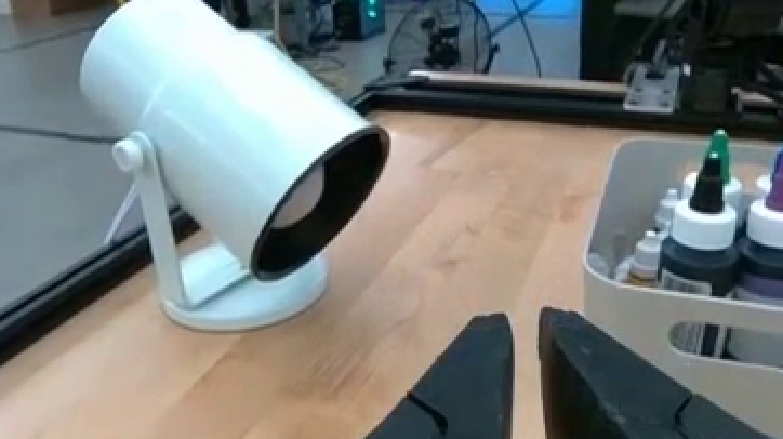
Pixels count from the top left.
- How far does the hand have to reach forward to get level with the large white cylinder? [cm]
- 25.3 cm from the fingertips.
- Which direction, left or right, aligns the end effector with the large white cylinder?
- The answer is left.
